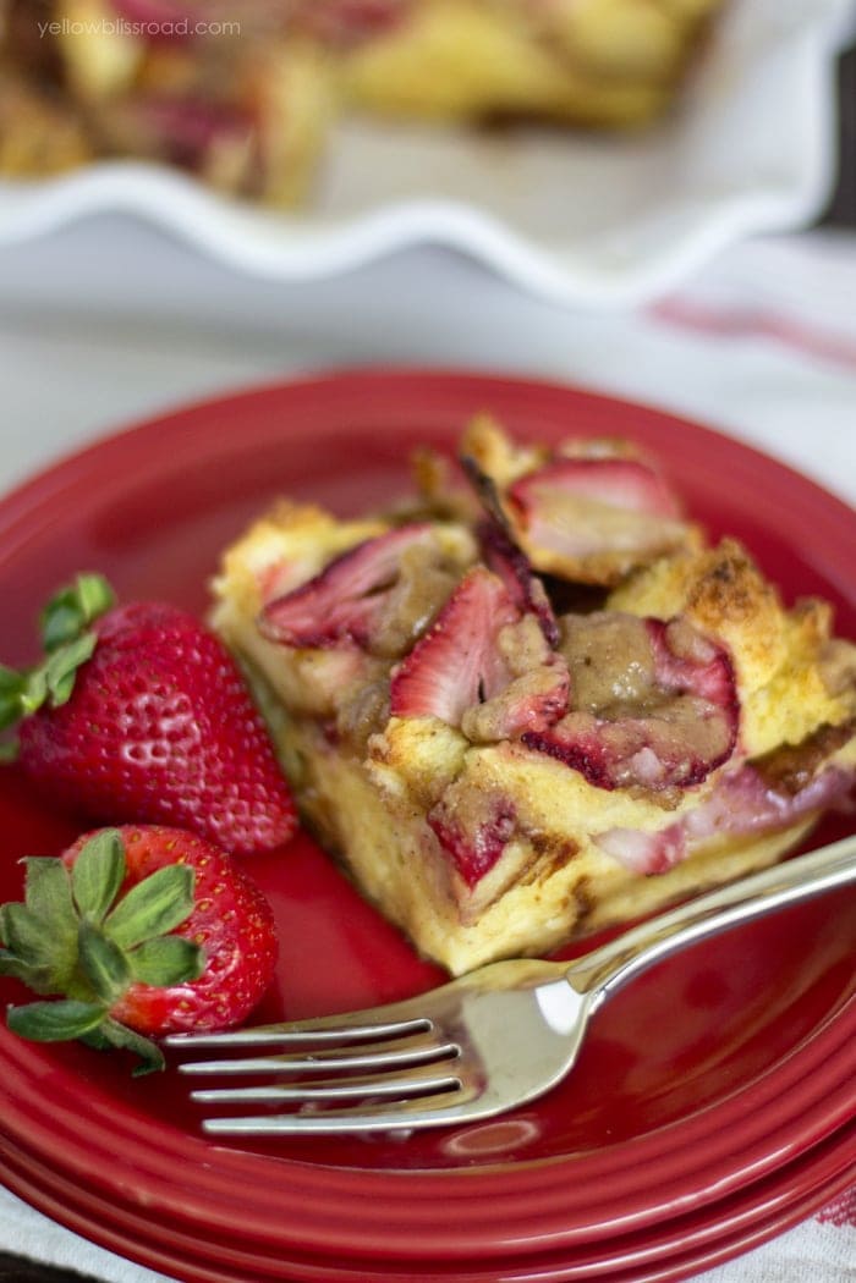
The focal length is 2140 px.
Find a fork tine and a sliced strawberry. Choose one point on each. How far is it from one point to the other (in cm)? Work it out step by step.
Fork tine: at (330, 1060), depth ≈ 31.7 cm
Sliced strawberry: at (643, 704), depth ≈ 33.7 cm
Difference across the image ≈ 7.1 cm
Depth difference = 33.7 - 31.7 = 2.0 cm
Total distance = sqrt(difference across the image^2 + depth difference^2) = sqrt(7.1^2 + 2.0^2) = 7.4 cm
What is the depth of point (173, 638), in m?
0.351
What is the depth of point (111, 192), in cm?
44.6
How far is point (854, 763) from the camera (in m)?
0.358
